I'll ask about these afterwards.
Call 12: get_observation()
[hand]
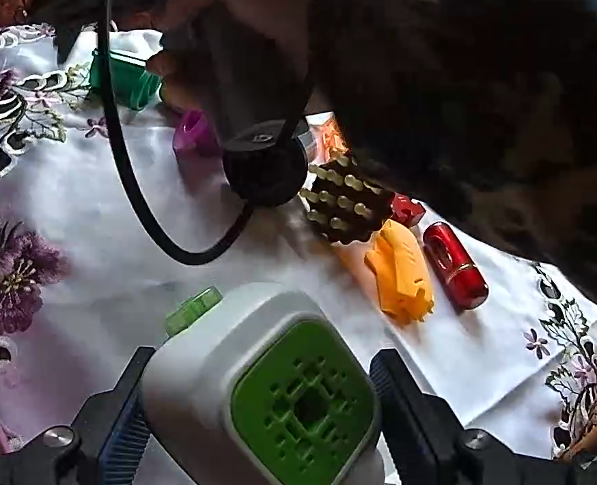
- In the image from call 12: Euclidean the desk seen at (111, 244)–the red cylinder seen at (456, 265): 9 inches.
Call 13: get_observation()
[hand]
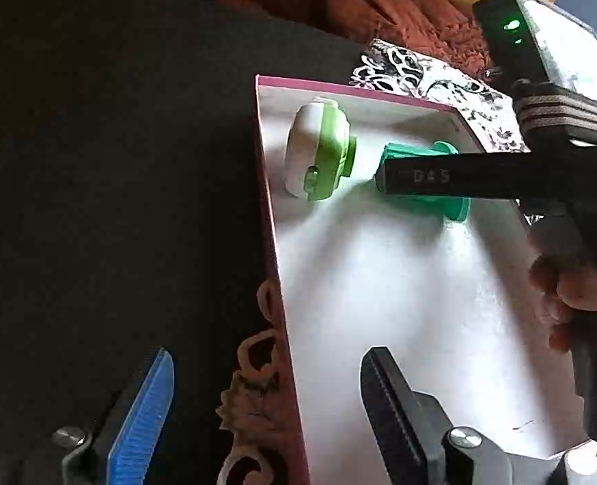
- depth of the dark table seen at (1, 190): 9 inches.
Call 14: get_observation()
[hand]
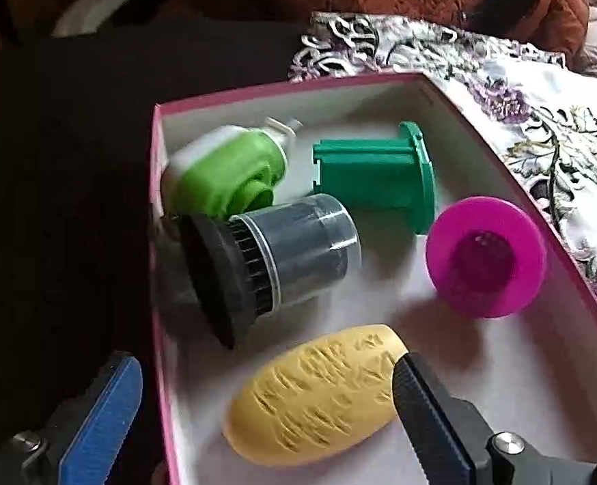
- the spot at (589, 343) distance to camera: 6 inches.
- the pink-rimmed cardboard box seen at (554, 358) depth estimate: 7 inches.
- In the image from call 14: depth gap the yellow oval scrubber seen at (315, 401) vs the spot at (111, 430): 2 inches.
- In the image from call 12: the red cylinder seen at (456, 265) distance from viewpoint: 11 inches.
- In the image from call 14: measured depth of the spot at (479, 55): 15 inches.
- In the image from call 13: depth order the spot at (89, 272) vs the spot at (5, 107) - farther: The spot at (5, 107).
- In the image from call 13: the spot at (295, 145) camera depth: 9 inches.
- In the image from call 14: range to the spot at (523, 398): 6 inches.
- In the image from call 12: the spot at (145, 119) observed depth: 12 inches.
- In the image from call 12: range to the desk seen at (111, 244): 8 inches.
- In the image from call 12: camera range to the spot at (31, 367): 6 inches.
